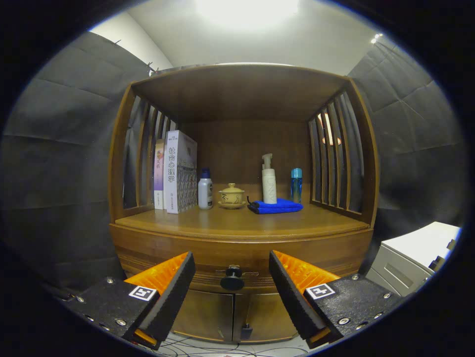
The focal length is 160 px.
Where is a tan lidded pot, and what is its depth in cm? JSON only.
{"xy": [231, 196], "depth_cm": 46.9}
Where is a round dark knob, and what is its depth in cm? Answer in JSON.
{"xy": [232, 280], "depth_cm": 20.2}
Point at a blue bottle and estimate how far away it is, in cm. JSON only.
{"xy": [296, 184], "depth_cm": 48.2}
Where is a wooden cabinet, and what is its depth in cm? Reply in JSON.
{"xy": [166, 243], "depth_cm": 25.3}
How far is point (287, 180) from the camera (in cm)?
57.9
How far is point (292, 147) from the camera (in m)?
0.576
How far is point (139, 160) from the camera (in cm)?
37.1
